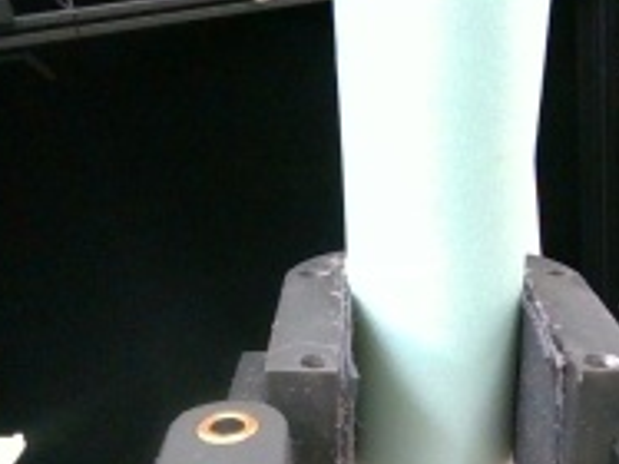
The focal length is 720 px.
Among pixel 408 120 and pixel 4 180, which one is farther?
pixel 4 180

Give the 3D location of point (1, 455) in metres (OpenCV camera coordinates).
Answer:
(-0.185, 0.137, 0.447)

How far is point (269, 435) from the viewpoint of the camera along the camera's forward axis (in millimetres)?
70

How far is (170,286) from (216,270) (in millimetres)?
81

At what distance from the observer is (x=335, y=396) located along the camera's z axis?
76mm

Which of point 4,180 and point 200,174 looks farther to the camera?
point 200,174

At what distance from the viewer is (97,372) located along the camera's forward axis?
1223 millimetres

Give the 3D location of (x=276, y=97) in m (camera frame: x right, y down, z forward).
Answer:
(-0.049, -0.216, 1.210)

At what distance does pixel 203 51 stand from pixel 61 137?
0.816ft

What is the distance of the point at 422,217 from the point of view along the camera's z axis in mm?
85

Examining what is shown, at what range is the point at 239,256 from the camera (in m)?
1.258

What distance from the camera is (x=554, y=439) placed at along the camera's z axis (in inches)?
3.02

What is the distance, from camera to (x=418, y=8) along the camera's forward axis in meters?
0.079

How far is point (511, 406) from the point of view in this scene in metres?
0.093

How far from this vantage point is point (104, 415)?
124.3cm

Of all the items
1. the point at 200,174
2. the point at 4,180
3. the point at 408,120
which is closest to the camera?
the point at 408,120

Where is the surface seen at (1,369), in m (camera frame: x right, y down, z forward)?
(-0.481, 0.219, 1.173)

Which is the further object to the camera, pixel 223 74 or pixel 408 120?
pixel 223 74

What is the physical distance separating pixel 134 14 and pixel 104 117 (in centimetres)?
16.0

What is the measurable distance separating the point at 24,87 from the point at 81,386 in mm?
477

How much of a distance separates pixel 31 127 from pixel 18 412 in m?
0.456

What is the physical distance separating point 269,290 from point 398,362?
1.206 meters

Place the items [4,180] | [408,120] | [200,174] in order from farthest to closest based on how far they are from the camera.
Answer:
[200,174] → [4,180] → [408,120]
